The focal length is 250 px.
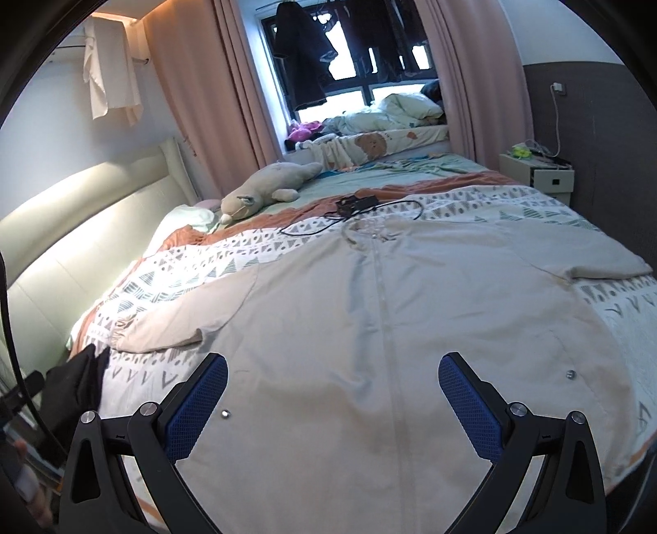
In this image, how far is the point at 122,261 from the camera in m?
0.940

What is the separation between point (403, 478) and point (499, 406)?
0.652ft

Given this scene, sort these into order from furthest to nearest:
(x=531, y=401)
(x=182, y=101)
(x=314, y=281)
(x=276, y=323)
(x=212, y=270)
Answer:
(x=182, y=101)
(x=212, y=270)
(x=314, y=281)
(x=276, y=323)
(x=531, y=401)

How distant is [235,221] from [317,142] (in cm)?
81.8

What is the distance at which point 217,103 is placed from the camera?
1.268 meters

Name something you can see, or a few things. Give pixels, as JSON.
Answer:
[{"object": "black cable", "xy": [359, 205]}]

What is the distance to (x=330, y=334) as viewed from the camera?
0.406 meters

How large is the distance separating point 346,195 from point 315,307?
69.9 centimetres

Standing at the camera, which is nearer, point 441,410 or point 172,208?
point 441,410

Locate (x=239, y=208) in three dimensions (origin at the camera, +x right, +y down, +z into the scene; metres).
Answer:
(-0.465, -0.371, 1.174)

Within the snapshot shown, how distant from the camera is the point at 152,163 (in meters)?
1.249

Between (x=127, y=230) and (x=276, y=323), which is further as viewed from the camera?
(x=127, y=230)

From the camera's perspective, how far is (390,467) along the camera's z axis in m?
0.204

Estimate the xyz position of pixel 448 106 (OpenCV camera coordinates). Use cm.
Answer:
(74.5, -113.3, 120.6)

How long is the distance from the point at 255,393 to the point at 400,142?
171.0 cm

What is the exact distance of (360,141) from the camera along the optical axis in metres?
1.514

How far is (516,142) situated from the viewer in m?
1.257

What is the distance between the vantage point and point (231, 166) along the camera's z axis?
5.131ft
